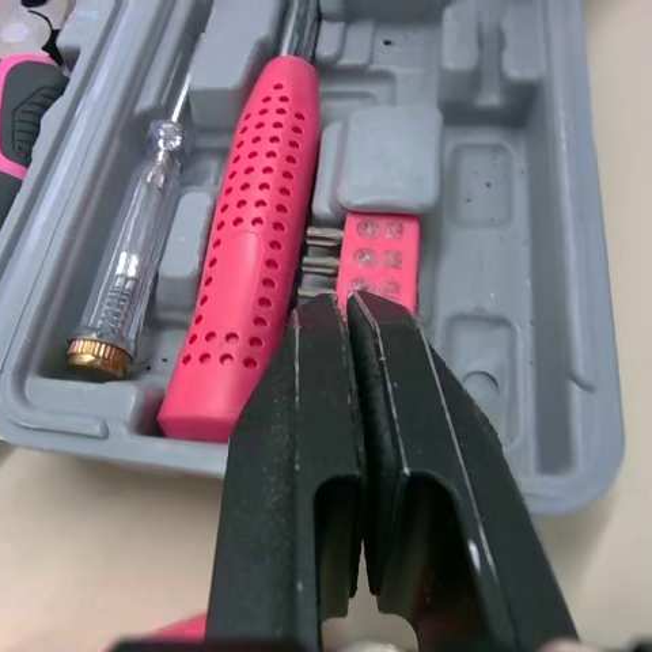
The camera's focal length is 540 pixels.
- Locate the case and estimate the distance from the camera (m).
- <558, 338>, 0.10 m
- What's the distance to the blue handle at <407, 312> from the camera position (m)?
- I can't tell, because I don't see any blue handle.
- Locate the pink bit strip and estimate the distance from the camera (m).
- <375, 254>, 0.11 m
